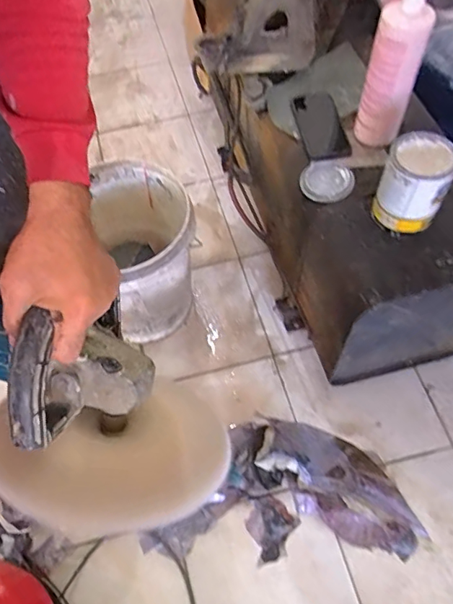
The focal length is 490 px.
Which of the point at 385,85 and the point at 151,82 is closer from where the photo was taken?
the point at 385,85

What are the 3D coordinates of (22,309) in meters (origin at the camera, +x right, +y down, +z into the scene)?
(-0.165, 0.006, 0.384)

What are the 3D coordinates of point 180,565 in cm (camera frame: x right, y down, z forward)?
(-8.9, 51.1, 90.5)

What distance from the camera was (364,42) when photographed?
118.1 cm

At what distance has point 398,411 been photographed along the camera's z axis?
41.88 inches

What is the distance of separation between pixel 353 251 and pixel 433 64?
58.7 centimetres

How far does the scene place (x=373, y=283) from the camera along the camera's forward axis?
78.6cm

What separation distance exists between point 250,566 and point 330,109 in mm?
927

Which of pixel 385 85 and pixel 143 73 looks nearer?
pixel 385 85

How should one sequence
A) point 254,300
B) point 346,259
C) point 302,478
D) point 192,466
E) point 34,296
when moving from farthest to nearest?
point 254,300, point 302,478, point 346,259, point 192,466, point 34,296

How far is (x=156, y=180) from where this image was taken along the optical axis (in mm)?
1062

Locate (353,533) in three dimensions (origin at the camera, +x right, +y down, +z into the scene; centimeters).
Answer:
(24.6, 44.9, 92.2)

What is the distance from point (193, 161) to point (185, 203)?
1.731 feet

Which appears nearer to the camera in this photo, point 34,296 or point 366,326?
point 34,296

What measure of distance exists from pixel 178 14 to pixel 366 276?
4.463 ft

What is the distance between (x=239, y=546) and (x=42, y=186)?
0.80 metres

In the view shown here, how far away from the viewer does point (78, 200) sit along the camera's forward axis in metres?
0.40

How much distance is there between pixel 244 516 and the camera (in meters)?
0.95

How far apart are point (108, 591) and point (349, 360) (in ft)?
2.12

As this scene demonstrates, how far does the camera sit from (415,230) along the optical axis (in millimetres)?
823

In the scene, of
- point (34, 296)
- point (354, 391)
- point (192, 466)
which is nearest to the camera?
point (34, 296)

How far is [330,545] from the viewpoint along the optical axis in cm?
91.1

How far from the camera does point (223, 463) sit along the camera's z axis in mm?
511
